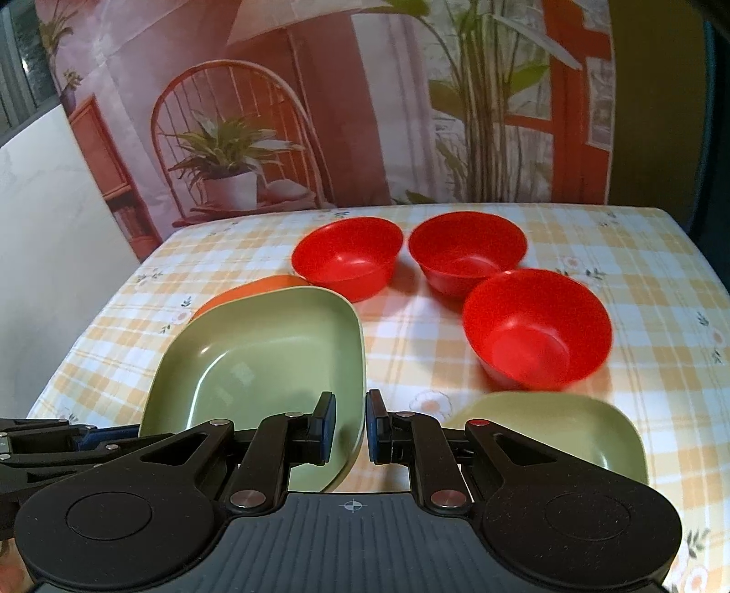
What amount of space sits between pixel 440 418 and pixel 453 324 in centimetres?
9.7

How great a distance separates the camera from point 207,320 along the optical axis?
211 mm

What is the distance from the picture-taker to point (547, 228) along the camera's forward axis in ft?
1.245

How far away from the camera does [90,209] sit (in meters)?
0.862

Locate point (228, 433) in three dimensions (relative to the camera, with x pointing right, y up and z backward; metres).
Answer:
(-0.032, -0.030, -0.083)

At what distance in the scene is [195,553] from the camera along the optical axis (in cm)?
4.0

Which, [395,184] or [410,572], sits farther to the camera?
[395,184]

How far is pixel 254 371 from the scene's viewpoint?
0.200 meters

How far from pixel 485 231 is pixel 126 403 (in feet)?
1.464

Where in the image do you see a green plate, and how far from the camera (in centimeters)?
(260,361), 20.4 centimeters

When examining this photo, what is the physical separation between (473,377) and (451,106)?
1.362 ft

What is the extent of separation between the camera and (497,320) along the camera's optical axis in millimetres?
269

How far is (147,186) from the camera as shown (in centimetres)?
72.4

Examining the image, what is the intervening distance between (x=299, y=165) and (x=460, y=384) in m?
0.514

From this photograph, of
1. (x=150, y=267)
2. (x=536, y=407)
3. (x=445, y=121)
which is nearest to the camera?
(x=536, y=407)

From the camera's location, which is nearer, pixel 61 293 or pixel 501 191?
pixel 501 191

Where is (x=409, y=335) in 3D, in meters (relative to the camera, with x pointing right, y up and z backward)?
(0.054, -0.014, -0.308)

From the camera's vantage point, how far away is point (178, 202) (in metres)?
0.740
